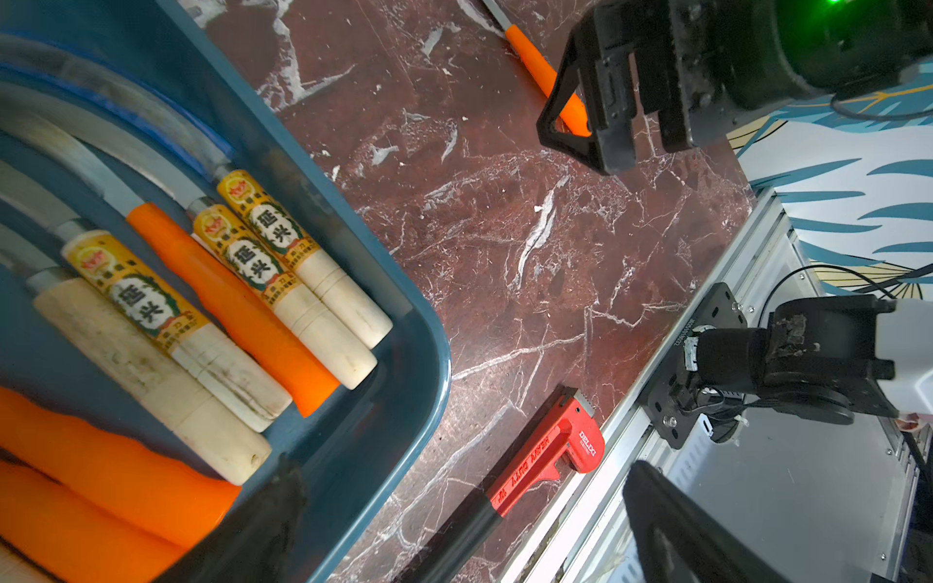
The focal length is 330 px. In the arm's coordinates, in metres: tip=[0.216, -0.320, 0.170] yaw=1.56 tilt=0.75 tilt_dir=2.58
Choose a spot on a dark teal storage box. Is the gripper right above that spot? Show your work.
Dark teal storage box: at (357, 444)
Spot straight below the gripper: (377, 402)
Offset right in the image ≈ -0.012 m
Offset up in the image ≈ -0.022 m
Image right, in the arm's axes = (cos(yaw), sin(yaw)) = (cos(1.56), sin(1.56)) = (0.011, 1.000)
Image up, in the arm's axes = (-sin(yaw), cos(yaw)) = (-1.000, 0.011)
Move = offset right × image right + offset up × image up = -0.012 × (0.011, 1.000) + (-0.022) × (-1.000, 0.011) = (0.022, -0.012) m
New position = tip + move = (0.216, -0.320) + (0.022, -0.012) = (0.238, -0.332) m
Length of the move = √(0.022² + (-0.012)²) = 0.025 m
Lined up (within 0.02 m)? 0.025 ≥ 0.02, so no
